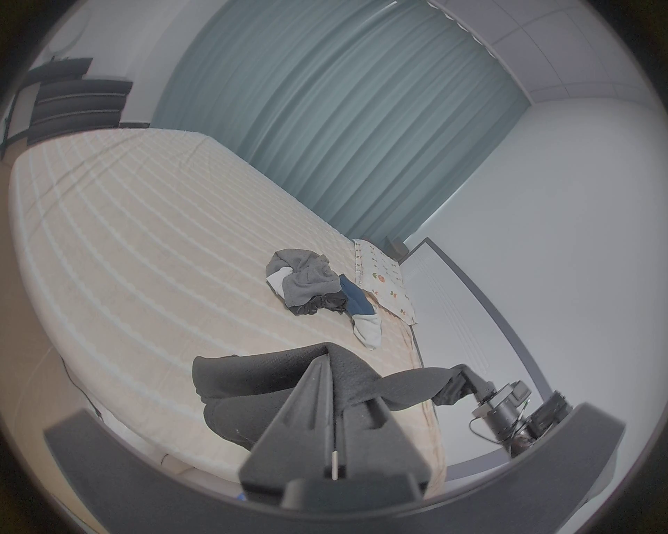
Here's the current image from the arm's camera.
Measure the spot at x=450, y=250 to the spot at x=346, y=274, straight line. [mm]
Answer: As the crow flies, the spot at x=450, y=250 to the spot at x=346, y=274 is 769 millimetres.
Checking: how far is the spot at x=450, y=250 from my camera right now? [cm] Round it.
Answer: The z-distance from the camera to the spot at x=450, y=250 is 111 centimetres.
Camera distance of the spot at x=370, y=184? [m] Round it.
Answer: Measured from the camera, the spot at x=370, y=184 is 1.52 metres away.
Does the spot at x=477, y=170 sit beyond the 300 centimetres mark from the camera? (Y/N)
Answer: N
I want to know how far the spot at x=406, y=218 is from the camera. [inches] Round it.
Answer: The spot at x=406, y=218 lies at roughly 66 inches from the camera.
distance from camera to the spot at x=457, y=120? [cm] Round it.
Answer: The spot at x=457, y=120 sits 113 centimetres from the camera.
